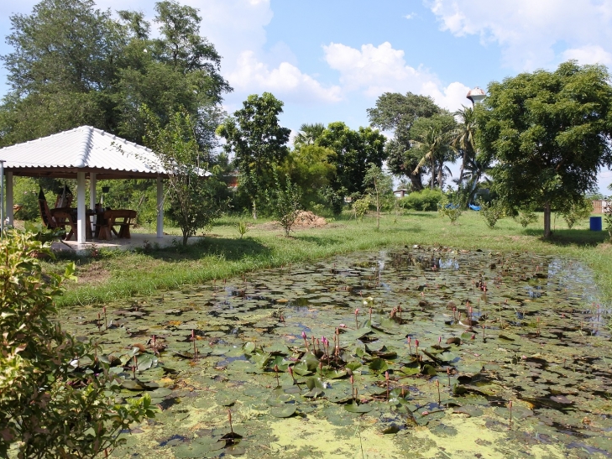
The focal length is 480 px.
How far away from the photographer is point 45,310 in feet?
6.34

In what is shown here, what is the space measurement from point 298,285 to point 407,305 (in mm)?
2204

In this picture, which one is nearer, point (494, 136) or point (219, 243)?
point (219, 243)

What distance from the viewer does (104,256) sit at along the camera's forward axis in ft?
31.7

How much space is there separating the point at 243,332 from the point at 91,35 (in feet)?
75.9

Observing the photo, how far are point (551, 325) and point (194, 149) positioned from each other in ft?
28.4

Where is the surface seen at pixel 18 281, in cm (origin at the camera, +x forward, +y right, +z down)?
(176, -104, 19)

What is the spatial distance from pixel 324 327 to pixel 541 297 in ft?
13.5

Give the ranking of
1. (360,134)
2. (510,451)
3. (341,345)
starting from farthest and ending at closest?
(360,134) > (341,345) > (510,451)

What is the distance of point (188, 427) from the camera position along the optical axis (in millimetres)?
3453

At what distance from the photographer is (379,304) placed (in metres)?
7.30

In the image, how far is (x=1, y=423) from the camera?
1750mm

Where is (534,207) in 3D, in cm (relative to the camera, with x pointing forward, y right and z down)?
(1770, 840, -80)

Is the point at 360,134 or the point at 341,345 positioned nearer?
the point at 341,345

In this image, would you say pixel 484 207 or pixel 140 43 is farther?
pixel 140 43

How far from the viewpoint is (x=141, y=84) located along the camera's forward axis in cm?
2245

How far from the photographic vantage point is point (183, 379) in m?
4.29

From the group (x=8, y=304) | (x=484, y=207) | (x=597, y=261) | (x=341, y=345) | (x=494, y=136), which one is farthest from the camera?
(x=484, y=207)

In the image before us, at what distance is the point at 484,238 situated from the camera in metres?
16.6

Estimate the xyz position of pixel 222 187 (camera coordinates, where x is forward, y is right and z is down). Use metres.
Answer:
(25.21, -4.32, -2.18)

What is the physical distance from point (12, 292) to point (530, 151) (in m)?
15.8

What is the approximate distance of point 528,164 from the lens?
1603cm

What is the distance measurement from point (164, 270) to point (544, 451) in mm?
7720
